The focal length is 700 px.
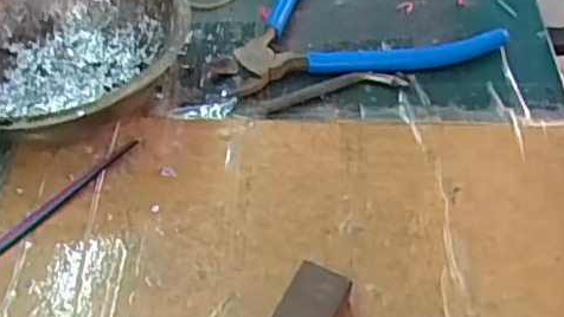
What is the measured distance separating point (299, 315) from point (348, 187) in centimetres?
7.4

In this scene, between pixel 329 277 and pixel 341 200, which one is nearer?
pixel 329 277

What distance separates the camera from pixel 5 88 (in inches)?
13.23

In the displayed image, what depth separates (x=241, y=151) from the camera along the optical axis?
0.316 meters

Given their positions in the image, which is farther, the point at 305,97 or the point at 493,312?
the point at 305,97

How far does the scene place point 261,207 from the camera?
0.297 metres

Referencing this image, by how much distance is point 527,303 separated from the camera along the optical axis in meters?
0.269

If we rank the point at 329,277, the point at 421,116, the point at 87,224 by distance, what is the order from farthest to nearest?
the point at 421,116 → the point at 87,224 → the point at 329,277

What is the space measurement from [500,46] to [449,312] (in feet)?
0.513

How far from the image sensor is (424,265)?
280 mm

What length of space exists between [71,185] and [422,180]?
153mm

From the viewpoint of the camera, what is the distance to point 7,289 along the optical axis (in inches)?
10.61

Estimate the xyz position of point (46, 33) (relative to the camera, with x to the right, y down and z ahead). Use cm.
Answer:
(-12.5, -6.6, 36.6)

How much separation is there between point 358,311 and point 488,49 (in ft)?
0.540

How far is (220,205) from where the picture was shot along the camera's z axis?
298mm

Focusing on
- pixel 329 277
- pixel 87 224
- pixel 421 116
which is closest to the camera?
pixel 329 277

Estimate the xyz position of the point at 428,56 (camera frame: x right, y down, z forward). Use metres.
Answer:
(0.072, -0.051, 0.350)

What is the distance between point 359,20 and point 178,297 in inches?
7.44

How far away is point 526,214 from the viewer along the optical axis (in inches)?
11.63

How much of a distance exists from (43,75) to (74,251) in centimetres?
10.7

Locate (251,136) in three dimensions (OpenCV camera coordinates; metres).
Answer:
(-0.014, -0.010, 0.323)

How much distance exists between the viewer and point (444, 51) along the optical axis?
35.2 cm

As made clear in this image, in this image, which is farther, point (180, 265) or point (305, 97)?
point (305, 97)
